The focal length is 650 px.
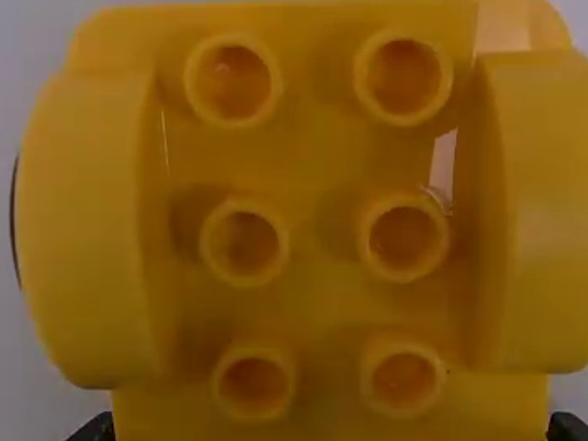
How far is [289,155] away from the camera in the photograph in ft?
0.229

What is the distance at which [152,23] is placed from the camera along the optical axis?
0.230 feet

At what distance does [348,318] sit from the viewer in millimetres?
73

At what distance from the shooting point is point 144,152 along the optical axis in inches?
2.50

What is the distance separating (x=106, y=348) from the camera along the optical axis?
65 mm

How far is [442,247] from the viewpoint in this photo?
0.067m

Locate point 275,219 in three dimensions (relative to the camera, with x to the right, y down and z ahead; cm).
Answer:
(-0.2, 0.0, 6.7)

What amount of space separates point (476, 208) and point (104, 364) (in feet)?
0.137

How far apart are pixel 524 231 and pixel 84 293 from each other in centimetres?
4.2

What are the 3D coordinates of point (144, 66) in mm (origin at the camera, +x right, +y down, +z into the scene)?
(-16, -16, 69)

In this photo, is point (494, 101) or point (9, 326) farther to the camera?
point (9, 326)

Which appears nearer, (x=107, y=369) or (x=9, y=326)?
(x=107, y=369)

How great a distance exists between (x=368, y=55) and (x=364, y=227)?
17 mm

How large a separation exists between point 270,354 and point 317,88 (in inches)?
1.16

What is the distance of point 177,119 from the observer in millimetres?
70

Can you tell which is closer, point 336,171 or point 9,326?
point 336,171

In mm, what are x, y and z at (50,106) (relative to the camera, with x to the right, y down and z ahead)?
(-24, -11, 64)

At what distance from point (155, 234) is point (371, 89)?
1.04 inches

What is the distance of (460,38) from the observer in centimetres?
6.7

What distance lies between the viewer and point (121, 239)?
6.2 centimetres
